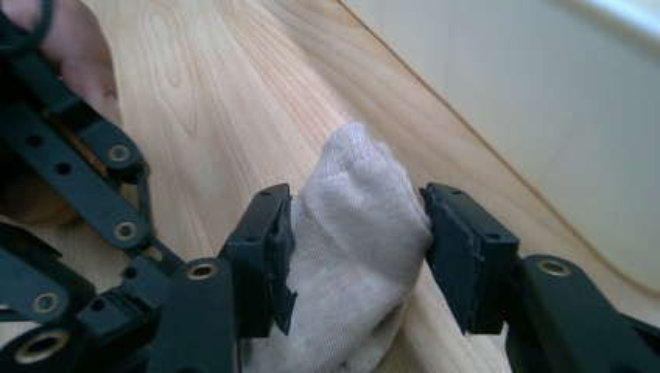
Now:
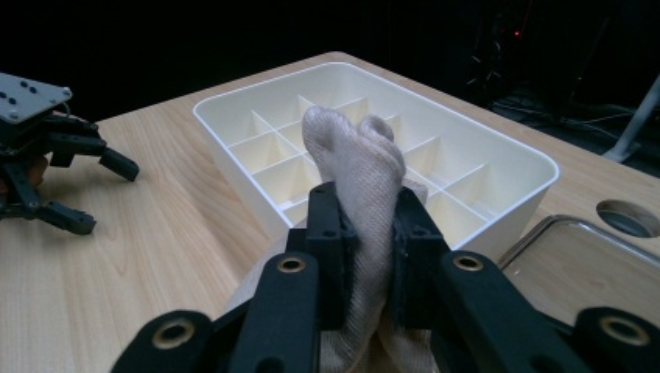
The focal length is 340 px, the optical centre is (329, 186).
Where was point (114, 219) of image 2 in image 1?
[176, 59]
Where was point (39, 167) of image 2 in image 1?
moved
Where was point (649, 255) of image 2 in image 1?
out of view
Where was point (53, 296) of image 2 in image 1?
hidden
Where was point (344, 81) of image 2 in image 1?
out of view
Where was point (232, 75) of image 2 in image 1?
out of view
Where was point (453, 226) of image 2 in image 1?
out of view
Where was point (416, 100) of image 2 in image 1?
out of view
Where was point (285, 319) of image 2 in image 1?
on the gripper
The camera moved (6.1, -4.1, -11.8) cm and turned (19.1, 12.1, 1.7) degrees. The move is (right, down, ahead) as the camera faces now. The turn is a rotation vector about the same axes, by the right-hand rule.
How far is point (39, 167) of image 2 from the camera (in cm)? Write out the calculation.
In image 1: it moved, so can't triangulate
Estimated depth ~ 31.9 cm
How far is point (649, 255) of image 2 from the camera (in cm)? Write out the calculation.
In image 1: out of view, so can't triangulate
Estimated depth ~ 27.7 cm
